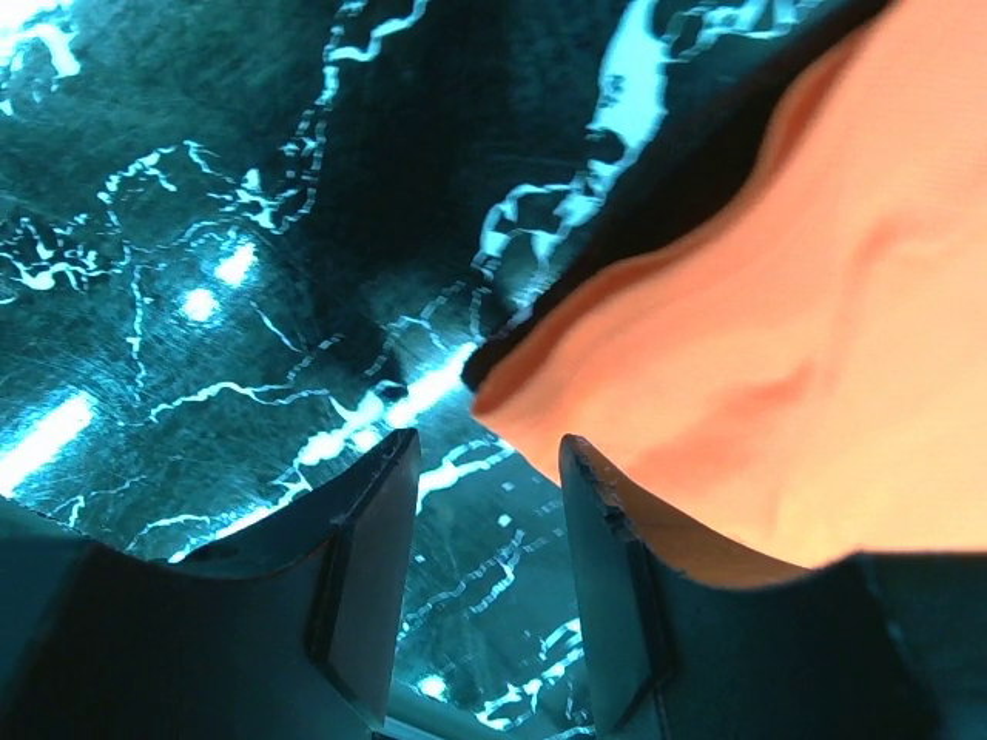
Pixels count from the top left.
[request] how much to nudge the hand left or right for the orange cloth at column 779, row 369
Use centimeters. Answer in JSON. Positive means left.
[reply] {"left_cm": -8.3}
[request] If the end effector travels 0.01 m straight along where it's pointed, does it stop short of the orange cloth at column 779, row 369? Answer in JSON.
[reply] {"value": true}
